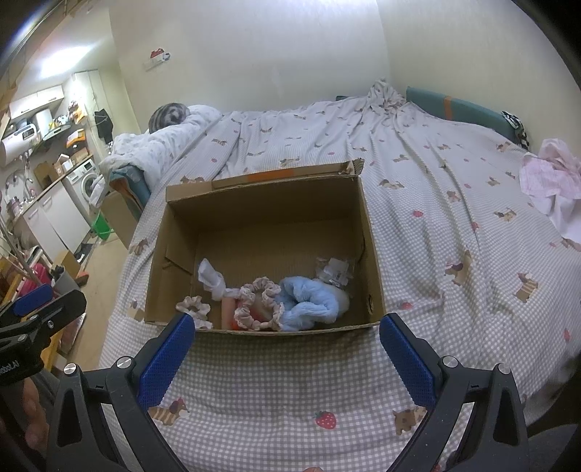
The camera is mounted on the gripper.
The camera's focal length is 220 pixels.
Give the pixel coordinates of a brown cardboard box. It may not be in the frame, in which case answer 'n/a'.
[370, 254]
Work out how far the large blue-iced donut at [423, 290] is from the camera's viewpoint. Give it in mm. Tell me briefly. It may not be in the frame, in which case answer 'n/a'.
n/a
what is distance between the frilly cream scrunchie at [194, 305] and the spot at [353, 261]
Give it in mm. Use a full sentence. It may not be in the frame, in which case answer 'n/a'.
Measured in 3D, the distance from the frilly cream scrunchie at [194, 305] to the spot at [353, 261] is 245 mm.
